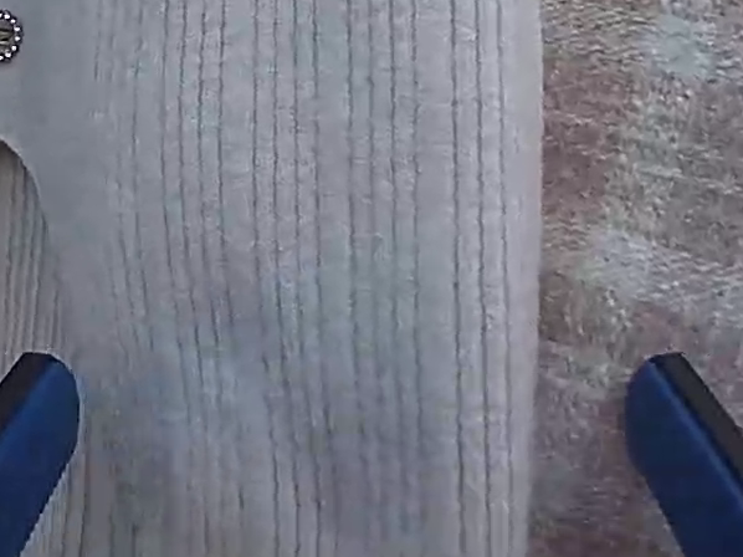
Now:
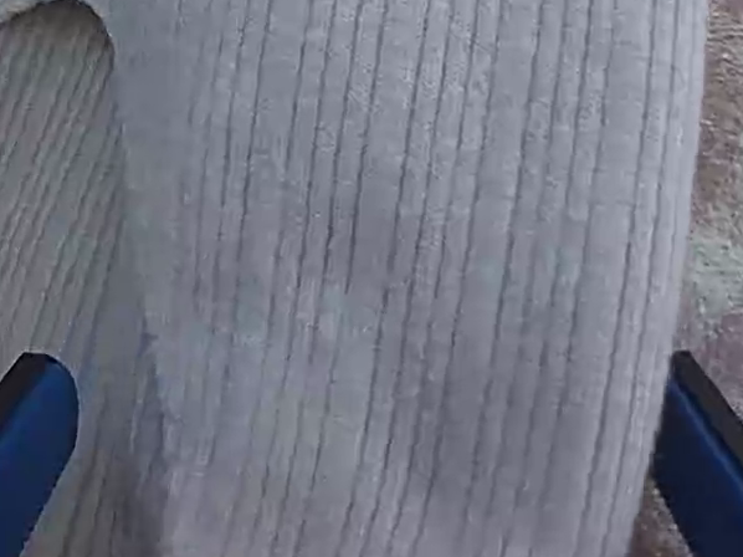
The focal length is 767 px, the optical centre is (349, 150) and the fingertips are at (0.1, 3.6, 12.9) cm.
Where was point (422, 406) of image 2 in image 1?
[314, 452]
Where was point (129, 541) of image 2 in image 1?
out of view
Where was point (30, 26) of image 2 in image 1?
out of view
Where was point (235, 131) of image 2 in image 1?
[127, 243]
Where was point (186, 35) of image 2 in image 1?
[80, 162]
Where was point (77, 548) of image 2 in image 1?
out of view
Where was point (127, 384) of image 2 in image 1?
[115, 466]
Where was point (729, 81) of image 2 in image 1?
[603, 71]
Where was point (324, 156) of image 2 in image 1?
[195, 251]
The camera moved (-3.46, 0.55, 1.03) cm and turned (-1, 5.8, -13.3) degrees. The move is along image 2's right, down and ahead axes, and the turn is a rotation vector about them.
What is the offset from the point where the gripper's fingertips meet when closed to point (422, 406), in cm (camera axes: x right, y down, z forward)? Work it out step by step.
In image 1: (314, 452)
Lens distortion: noticeable, but triangulation still works here
Without the rotation = (314, 452) rotated by (1, -5.8, 13.3) degrees = (169, 416)
Disparity in x = 169 − 422 = -253 px
Pixels from centre = 169 − 349 = -180 px
Depth = (focal length × move right − pixels from centre × move ahead) / disparity = (767 × (-3.46) − (-180) × 1.03) / (-253) = (-2653.82 − (-185.4)) / (-253) = -2468.42 / (-253) = 9.8 cm
Right of the camera ≈ 1.0 cm
Down from the camera ≈ 3.4 cm
From the fingertips = (right, down, depth) − fingertips = (1.0, 3.4, 9.8) − (0.1, 3.6, 12.9) = (0.9, -0.2, -3.1) cm
Between the fingers? maybe
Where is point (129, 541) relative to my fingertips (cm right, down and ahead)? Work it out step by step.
In image 1: out of view, so can't triangulate
Estimated depth ≈ 12.4 cm
Right of the camera ≈ -4.1 cm
Down from the camera ≈ 7.2 cm
From the fingertips = (right, down, depth) − fingertips = (-4.1, 7.2, 12.4) − (0.1, 3.6, 12.9) = (-4.2, 3.6, -0.5) cm
Between the fingers? no
